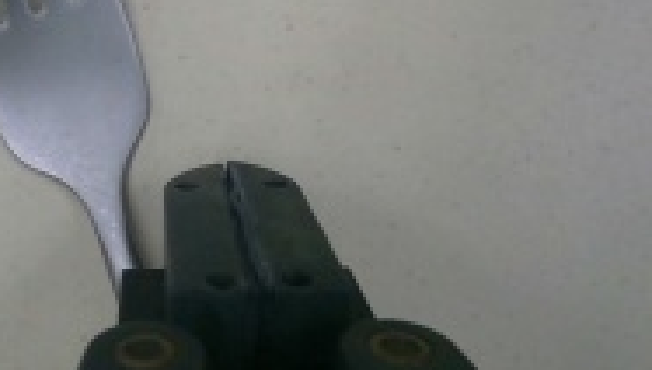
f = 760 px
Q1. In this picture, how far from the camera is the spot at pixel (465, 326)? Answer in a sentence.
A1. Relative to the camera, the spot at pixel (465, 326) sits at a depth of 121 mm.

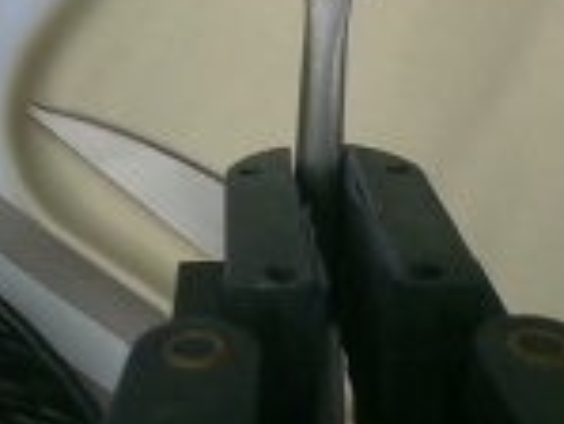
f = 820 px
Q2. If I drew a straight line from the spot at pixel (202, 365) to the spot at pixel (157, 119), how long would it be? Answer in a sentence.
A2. The 3D distance between the spot at pixel (202, 365) and the spot at pixel (157, 119) comes to 141 mm.

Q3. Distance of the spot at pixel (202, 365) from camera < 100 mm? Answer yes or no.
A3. yes

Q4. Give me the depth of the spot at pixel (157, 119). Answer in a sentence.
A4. The depth of the spot at pixel (157, 119) is 199 mm.

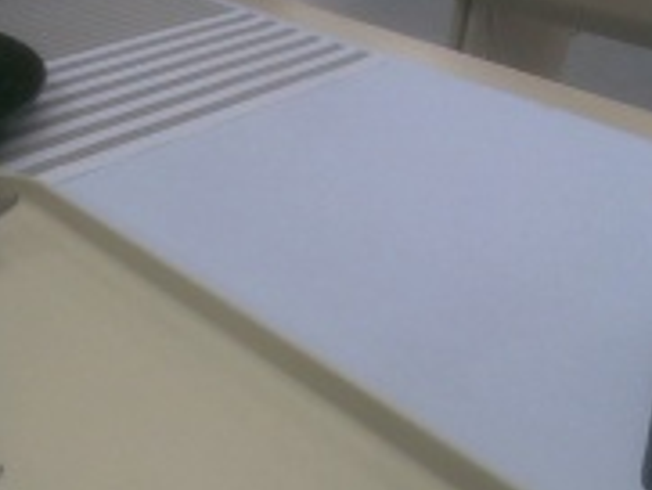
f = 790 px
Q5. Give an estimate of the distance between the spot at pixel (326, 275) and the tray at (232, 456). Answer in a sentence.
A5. As the crow flies, the spot at pixel (326, 275) to the tray at (232, 456) is 109 mm.

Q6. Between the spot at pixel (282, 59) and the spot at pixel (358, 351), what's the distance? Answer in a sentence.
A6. From the spot at pixel (282, 59) to the spot at pixel (358, 351) it is 294 mm.

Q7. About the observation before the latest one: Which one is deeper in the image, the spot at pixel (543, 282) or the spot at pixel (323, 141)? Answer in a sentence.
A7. Ranking the spot at pixel (323, 141) and the spot at pixel (543, 282) by depth, the farther comes out as the spot at pixel (543, 282).

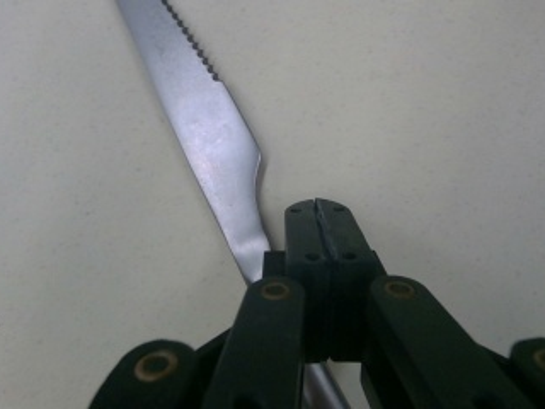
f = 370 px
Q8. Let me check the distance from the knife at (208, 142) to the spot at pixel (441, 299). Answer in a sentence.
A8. The knife at (208, 142) and the spot at pixel (441, 299) sit about 87 mm from each other.

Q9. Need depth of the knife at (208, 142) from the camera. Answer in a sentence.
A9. The distance between the camera and the knife at (208, 142) comes out to 118 mm.

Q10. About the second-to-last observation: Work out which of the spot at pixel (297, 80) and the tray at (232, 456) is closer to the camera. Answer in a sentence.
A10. Of the tray at (232, 456) and the spot at pixel (297, 80), the one nearer the lens is the tray at (232, 456).

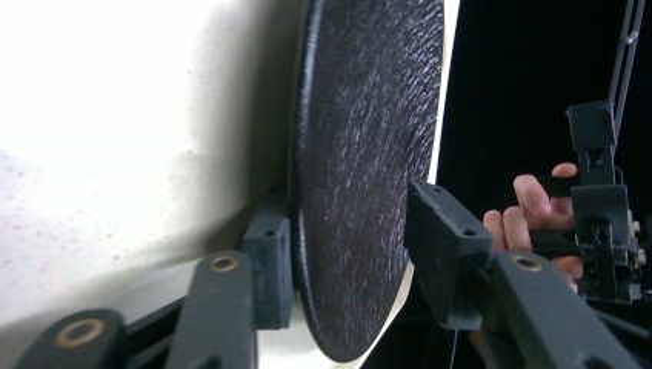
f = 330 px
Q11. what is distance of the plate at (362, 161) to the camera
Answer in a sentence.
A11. The plate at (362, 161) sits 163 mm from the camera.

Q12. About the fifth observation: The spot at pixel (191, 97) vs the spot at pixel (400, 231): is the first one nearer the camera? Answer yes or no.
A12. yes

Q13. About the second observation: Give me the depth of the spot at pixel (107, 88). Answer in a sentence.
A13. The camera is separated from the spot at pixel (107, 88) by 199 mm.

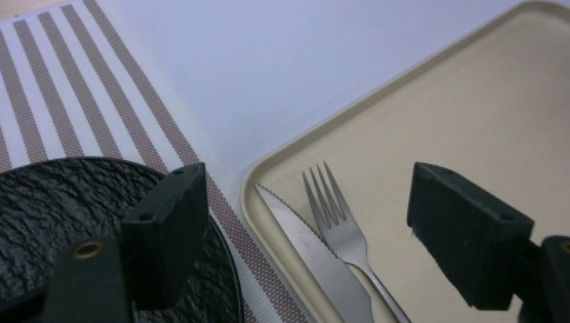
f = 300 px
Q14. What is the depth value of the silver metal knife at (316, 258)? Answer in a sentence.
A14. In camera coordinates, the silver metal knife at (316, 258) has a depth of 183 mm.

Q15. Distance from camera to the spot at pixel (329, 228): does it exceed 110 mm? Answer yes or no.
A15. yes

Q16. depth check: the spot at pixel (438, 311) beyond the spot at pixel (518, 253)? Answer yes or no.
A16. yes

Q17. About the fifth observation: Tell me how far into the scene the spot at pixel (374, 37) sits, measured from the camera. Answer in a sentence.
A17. The spot at pixel (374, 37) sits 150 mm from the camera.

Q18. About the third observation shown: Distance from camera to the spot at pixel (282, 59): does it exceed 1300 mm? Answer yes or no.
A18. no

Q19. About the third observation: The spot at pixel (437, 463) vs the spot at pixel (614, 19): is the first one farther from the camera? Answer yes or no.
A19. no

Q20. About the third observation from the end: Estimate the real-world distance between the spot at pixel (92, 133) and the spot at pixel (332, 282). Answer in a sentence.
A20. The spot at pixel (332, 282) lies at a distance from the spot at pixel (92, 133) of about 95 mm.

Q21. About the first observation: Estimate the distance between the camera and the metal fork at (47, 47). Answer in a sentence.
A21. Looking through the camera, the metal fork at (47, 47) is about 109 mm away.

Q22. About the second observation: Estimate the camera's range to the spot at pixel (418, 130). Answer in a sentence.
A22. In camera coordinates, the spot at pixel (418, 130) has a depth of 200 mm.

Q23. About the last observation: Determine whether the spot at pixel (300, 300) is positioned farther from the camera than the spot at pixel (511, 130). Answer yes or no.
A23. no

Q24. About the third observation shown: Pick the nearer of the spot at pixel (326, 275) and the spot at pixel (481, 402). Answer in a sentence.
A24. Comparing how far the spot at pixel (326, 275) and the spot at pixel (481, 402) are from the camera, the nearer is the spot at pixel (481, 402).

